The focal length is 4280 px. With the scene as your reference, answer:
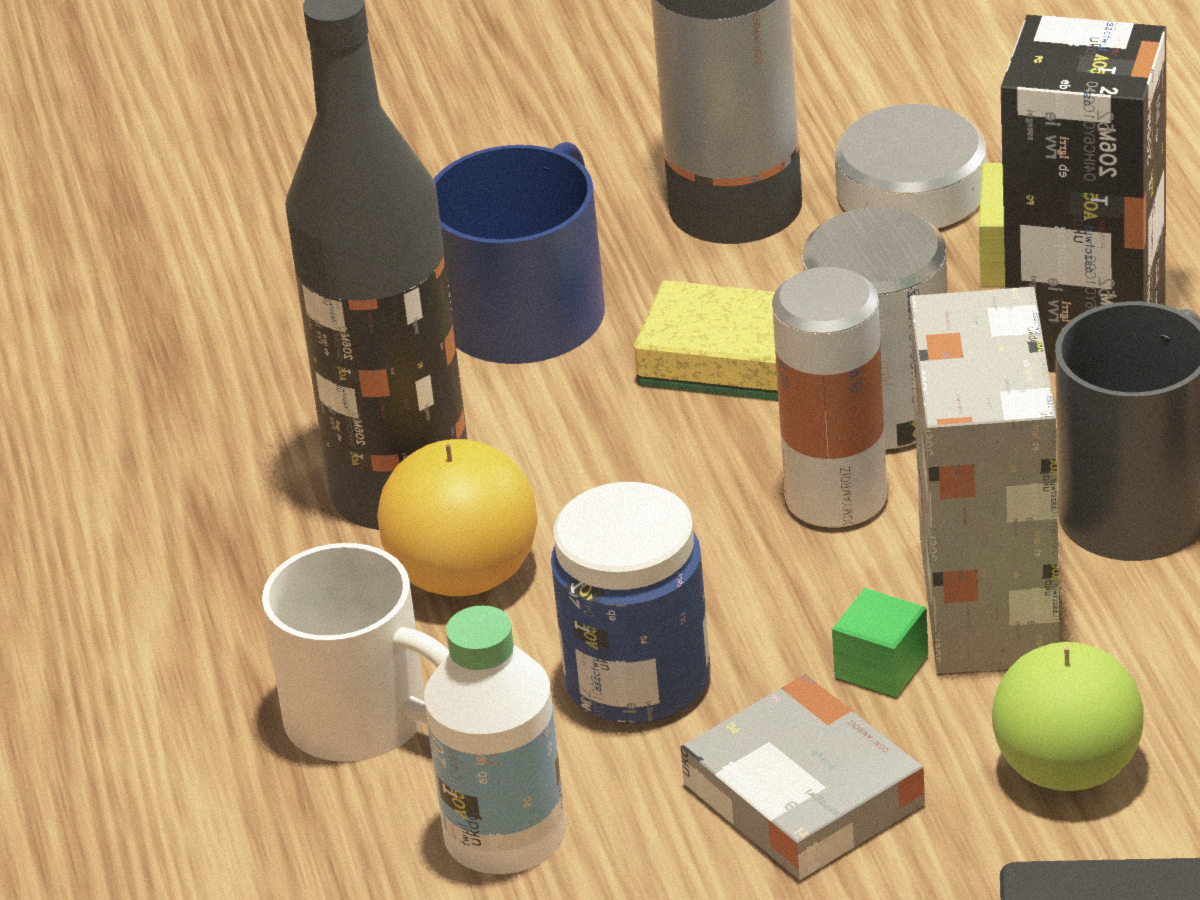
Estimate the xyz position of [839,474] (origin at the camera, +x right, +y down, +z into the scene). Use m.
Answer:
(0.122, 0.012, 2.172)

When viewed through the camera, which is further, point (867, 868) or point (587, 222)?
point (587, 222)

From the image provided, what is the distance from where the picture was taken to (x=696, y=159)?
236.9cm

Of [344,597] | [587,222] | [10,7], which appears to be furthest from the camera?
[10,7]

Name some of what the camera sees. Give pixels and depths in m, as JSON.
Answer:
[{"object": "box", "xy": [985, 477], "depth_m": 2.027}, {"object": "bottle", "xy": [368, 275], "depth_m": 2.123}]

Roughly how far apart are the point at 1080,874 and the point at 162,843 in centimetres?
44.0

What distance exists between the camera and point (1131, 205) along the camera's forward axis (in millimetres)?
2203

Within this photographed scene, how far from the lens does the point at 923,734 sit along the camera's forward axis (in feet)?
6.803

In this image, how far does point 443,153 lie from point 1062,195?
435mm

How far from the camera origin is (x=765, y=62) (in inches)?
91.79

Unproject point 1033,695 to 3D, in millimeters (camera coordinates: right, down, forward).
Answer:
(203, 115, 2000)

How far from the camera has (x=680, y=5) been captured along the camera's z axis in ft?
7.571

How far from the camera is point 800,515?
219.9cm

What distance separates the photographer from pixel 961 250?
2.377 m

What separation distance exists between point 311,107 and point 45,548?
1.353 feet

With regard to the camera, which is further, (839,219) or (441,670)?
(839,219)

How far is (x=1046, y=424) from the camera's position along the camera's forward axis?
200.8cm

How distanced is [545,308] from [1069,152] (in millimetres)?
304
